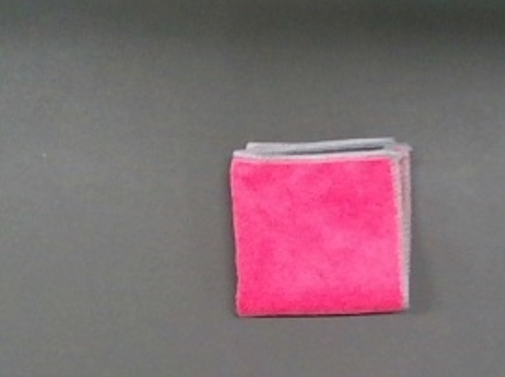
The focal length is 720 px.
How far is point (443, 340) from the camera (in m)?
0.513
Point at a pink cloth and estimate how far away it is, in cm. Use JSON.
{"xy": [322, 207], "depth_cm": 49.3}
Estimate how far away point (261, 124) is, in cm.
50.9
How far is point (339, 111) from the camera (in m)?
0.504
